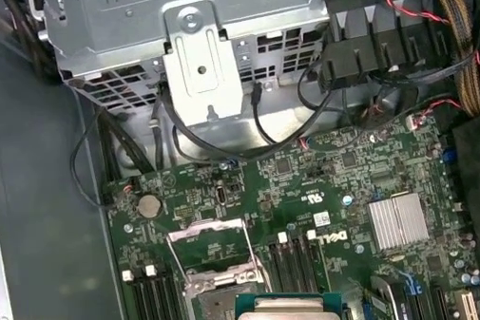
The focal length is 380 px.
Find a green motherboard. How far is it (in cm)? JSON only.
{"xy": [308, 212], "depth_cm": 33.2}
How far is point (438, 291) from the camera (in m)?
0.32
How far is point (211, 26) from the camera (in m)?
0.26
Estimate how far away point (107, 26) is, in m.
0.26
